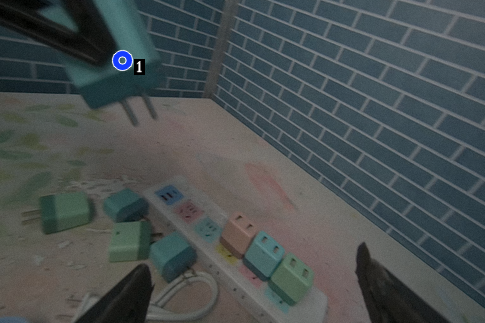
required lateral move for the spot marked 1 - Left.
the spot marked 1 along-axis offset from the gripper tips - 52 mm.
